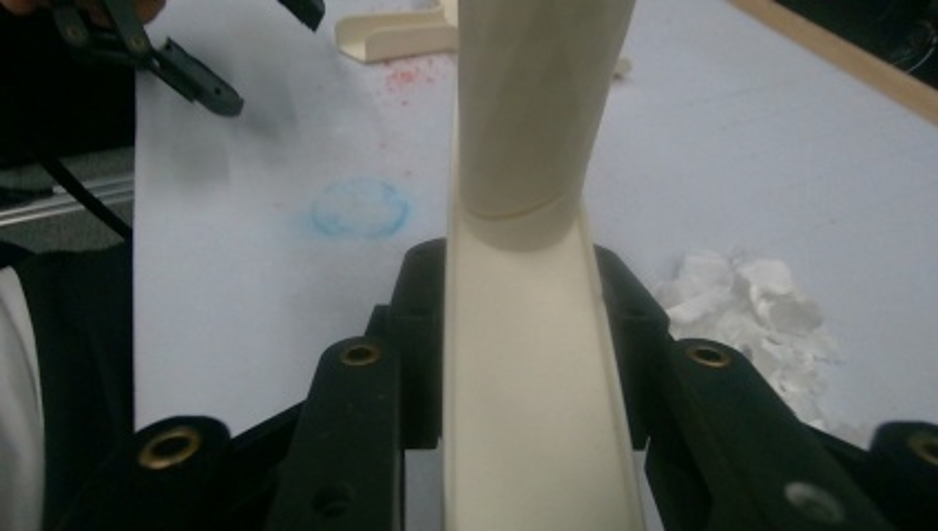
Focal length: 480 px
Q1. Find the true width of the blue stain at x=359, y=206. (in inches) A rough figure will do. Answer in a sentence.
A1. The true width of the blue stain at x=359, y=206 is 2 in.

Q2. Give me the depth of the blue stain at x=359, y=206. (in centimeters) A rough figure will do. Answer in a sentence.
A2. In camera coordinates, the blue stain at x=359, y=206 has a depth of 25 cm.

